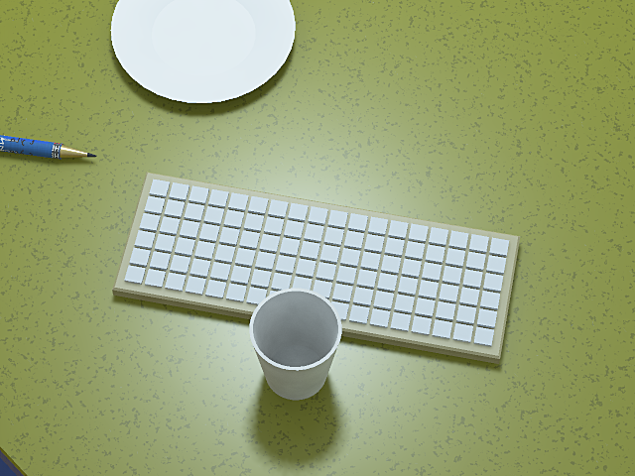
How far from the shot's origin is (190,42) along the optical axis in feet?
6.031

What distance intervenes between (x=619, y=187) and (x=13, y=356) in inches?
23.26

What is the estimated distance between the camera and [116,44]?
182.3 cm

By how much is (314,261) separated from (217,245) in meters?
0.091

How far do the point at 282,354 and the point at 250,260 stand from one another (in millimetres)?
96

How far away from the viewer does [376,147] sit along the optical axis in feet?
5.846

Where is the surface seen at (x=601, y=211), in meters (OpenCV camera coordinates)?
(0.269, -0.025, 1.747)

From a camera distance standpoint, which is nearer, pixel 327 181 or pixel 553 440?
pixel 553 440

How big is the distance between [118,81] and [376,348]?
385 millimetres

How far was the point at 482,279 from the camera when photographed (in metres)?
1.693

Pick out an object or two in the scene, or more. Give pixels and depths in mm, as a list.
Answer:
- plate (202, 45): 1836 mm

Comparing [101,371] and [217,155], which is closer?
[101,371]

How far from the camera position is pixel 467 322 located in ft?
5.473

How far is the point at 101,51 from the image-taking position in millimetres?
1837

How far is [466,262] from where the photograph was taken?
1702mm

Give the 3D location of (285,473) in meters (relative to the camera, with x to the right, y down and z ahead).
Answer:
(-0.028, 0.206, 1.611)

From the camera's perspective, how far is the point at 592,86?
5.968ft

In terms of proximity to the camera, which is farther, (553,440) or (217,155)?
(217,155)
